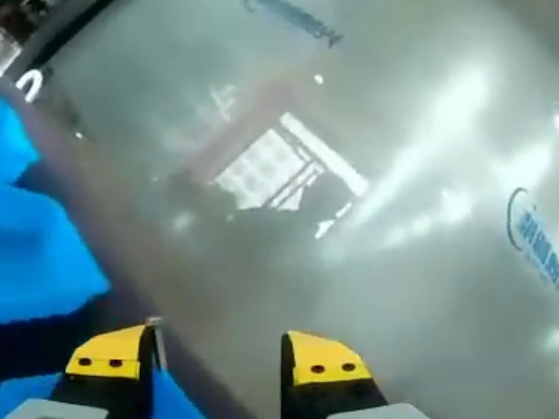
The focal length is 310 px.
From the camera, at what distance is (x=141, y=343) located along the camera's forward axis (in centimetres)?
8.8

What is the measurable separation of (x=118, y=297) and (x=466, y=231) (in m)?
0.512

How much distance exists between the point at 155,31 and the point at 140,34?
3.8 centimetres

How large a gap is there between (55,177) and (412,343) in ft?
2.020

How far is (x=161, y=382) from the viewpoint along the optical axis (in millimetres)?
227

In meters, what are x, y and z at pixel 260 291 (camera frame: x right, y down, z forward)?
(-0.025, 0.121, 0.450)

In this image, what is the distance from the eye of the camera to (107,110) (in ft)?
1.739

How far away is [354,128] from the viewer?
479 mm

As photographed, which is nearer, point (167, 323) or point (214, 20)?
point (167, 323)

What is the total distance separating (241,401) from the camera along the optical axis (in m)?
0.411

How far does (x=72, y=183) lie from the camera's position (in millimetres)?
456

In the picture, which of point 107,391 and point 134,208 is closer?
point 107,391

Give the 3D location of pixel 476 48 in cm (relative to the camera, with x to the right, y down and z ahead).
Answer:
(41.6, -30.6, 48.5)

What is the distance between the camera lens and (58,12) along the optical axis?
1.802 ft

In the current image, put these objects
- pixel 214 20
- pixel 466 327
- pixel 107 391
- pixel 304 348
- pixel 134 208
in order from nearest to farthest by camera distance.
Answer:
pixel 107 391 → pixel 304 348 → pixel 466 327 → pixel 134 208 → pixel 214 20

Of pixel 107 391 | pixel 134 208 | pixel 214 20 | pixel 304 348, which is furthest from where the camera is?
pixel 214 20

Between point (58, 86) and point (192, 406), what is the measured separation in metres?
0.717

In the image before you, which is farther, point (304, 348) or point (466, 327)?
point (466, 327)

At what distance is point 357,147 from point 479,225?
24.1 centimetres

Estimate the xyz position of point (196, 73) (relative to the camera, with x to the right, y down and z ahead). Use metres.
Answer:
(-0.145, -0.249, 0.523)

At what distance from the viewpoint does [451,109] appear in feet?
1.543

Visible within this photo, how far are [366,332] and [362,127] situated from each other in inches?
12.22

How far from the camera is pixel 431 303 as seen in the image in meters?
0.425
